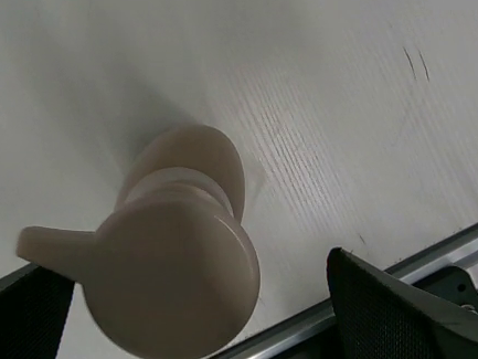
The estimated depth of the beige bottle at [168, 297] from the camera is 4.5 inches.
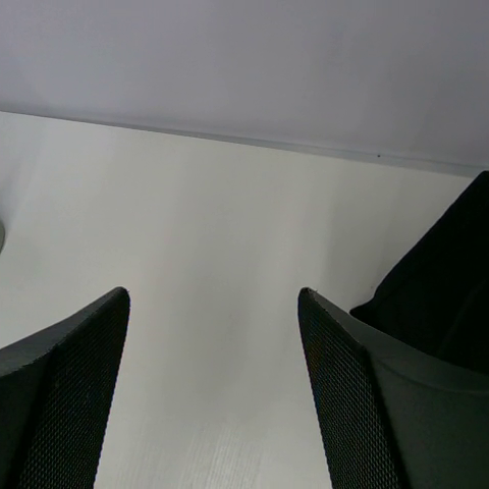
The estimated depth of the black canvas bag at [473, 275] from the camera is 8.1 inches.
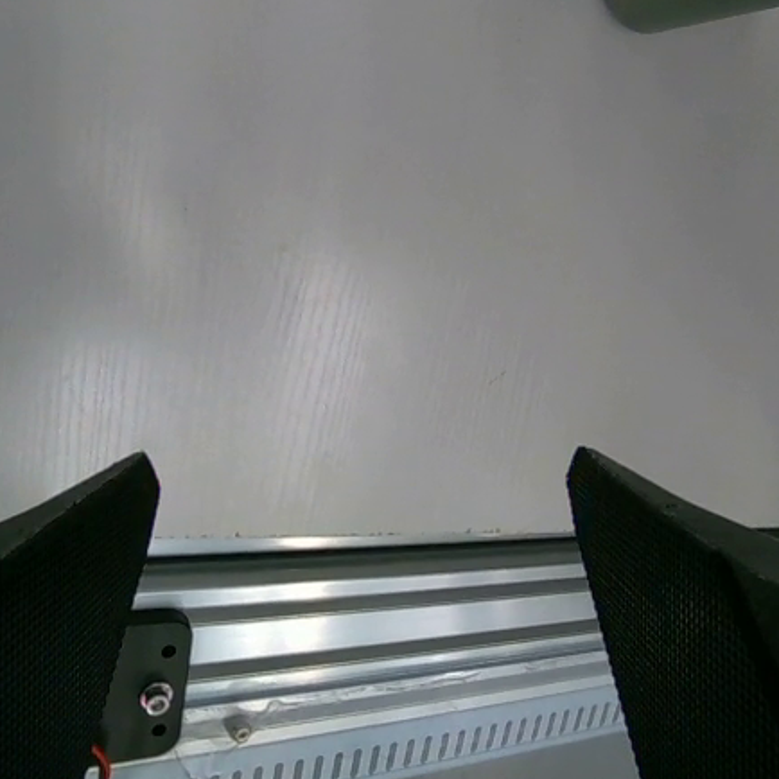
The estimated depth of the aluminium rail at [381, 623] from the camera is 14.1 inches.
